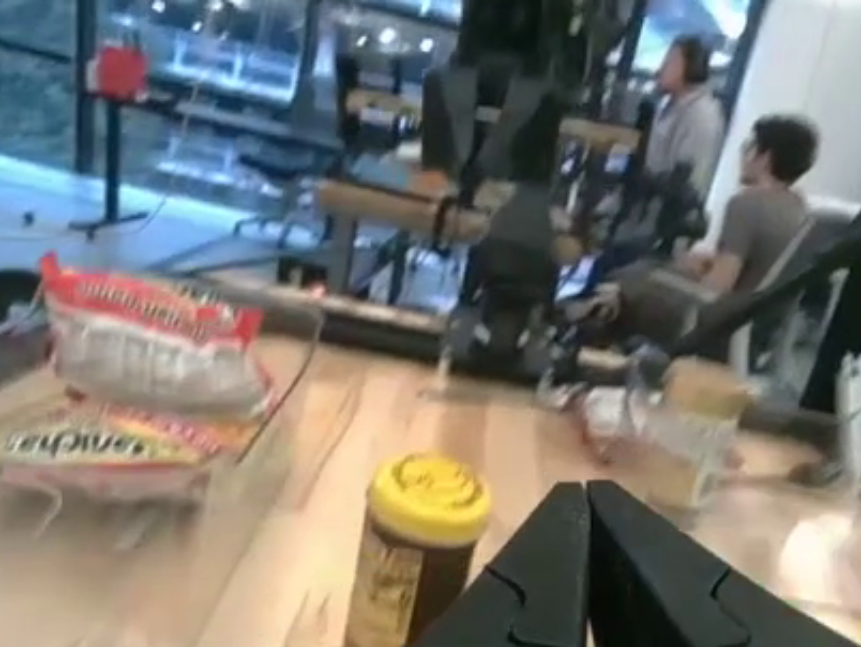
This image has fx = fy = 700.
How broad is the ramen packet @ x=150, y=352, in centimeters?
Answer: About 7.3 centimeters.
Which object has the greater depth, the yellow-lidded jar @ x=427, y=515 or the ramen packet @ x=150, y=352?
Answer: The ramen packet.
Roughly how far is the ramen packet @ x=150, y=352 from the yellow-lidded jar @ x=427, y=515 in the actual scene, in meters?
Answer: About 0.231 meters.
